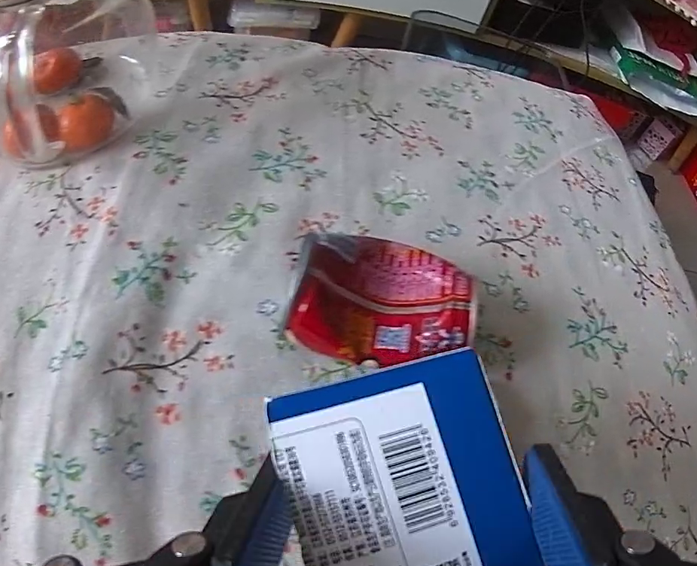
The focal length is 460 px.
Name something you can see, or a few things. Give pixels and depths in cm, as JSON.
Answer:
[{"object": "crushed red can", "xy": [379, 314], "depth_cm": 20.1}, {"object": "table", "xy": [52, 287], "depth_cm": 20.6}, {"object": "blue box", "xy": [421, 536], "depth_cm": 9.4}]

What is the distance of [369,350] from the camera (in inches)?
7.52

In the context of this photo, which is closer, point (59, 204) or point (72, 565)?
point (72, 565)

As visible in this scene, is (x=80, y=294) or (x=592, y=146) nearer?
(x=80, y=294)

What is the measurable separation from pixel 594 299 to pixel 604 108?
2.742ft

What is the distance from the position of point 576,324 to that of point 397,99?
0.21 m

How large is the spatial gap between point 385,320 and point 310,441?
10.1 cm

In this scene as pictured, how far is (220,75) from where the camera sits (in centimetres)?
31.3

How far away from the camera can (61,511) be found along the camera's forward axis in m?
0.15

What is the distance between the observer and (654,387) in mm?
235

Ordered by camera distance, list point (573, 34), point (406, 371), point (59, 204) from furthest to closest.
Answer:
point (573, 34), point (59, 204), point (406, 371)

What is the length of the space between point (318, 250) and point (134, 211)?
0.12 metres

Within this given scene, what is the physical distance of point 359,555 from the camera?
0.09 metres

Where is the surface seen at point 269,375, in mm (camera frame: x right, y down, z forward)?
(-36, 41, 207)

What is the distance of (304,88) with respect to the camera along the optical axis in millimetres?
320

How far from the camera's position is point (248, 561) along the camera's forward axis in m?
0.07

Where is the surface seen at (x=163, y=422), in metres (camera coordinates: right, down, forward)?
(-0.083, 0.058, 0.185)

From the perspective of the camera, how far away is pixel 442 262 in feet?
0.68
